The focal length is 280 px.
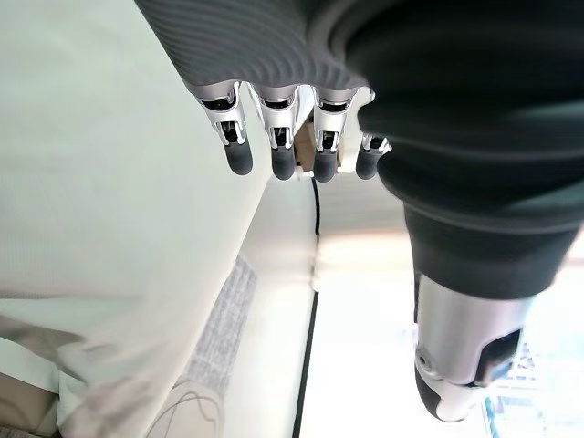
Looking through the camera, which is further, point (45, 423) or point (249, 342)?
point (249, 342)

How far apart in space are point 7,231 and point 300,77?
31.9 centimetres

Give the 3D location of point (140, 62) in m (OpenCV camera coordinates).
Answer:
(-0.198, -0.217, 0.357)

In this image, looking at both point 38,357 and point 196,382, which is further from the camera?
point 196,382

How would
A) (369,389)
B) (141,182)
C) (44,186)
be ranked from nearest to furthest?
(44,186) → (141,182) → (369,389)

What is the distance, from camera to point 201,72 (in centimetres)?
8.8

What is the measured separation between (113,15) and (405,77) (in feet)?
1.386

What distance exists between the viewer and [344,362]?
204.7cm

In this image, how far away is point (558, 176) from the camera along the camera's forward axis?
53 mm

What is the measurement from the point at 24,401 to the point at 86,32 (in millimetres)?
476

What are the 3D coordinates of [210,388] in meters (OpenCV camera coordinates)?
(-0.343, 0.593, 1.114)

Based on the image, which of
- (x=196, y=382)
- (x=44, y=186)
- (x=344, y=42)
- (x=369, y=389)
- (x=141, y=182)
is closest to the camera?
(x=344, y=42)

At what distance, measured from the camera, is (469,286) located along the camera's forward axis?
2.68 inches

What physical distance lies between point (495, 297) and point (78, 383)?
53.0 cm

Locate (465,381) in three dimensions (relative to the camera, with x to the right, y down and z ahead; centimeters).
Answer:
(5.0, 4.3, 8.5)

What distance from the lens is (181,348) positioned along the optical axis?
0.461m

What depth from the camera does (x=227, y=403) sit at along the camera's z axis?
4.001 ft

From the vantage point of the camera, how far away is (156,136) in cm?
37.2

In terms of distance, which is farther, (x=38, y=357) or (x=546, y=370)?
(x=546, y=370)

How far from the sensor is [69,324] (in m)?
0.334

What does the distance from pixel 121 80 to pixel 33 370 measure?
399 mm

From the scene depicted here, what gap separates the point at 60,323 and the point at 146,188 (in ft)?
0.601

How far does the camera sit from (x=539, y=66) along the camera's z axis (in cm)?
4.5
